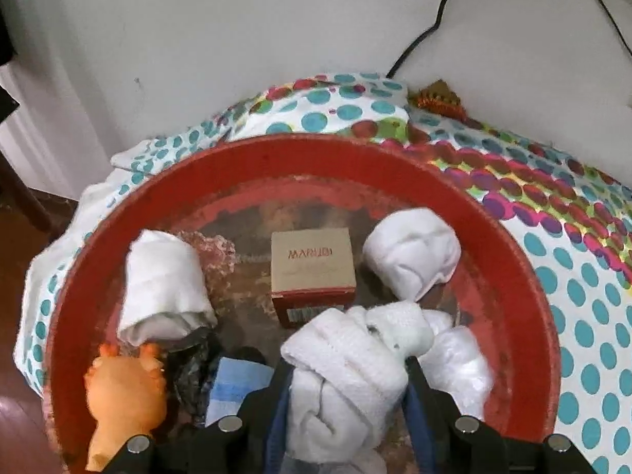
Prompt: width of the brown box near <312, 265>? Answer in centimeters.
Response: ~4.4 cm

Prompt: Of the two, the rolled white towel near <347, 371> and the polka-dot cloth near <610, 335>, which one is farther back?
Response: the polka-dot cloth

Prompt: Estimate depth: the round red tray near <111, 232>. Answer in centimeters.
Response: ~18.3 cm

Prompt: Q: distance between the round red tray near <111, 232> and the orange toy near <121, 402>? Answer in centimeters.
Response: ~12.8 cm

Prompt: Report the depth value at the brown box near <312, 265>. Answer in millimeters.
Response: ~165 mm

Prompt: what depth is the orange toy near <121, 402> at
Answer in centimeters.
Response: ~12.3 cm

